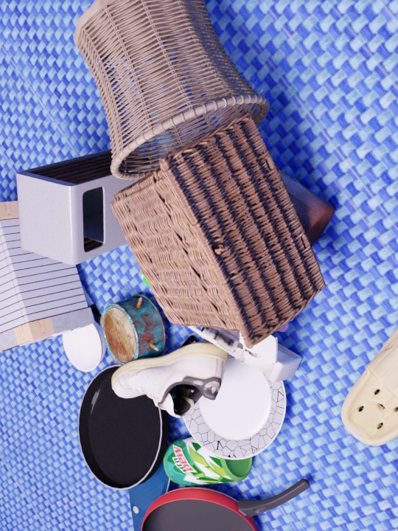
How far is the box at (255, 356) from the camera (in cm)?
99.6
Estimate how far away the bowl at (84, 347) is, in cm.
130.2
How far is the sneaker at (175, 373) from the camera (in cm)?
109.7
